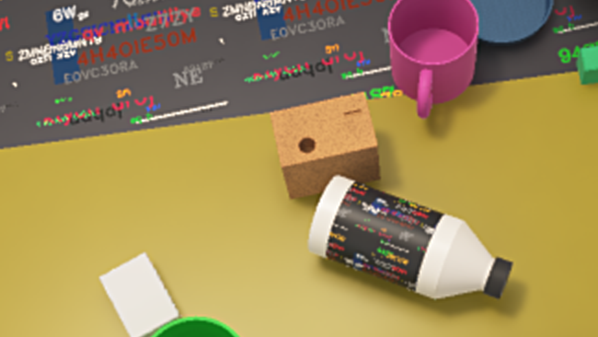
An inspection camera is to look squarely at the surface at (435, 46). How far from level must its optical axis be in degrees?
roughly 90 degrees

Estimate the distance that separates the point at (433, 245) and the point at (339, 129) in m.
roughly 0.118 metres

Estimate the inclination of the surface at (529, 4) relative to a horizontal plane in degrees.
roughly 0 degrees

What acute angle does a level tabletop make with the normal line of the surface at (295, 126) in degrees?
roughly 90 degrees

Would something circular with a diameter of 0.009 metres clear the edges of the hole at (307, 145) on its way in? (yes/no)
yes

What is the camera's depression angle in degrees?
roughly 65 degrees

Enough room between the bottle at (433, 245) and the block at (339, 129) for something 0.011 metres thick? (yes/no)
no

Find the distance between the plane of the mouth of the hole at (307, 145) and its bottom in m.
roughly 0.018 metres

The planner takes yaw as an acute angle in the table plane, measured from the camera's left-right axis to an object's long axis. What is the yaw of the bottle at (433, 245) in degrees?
roughly 24 degrees

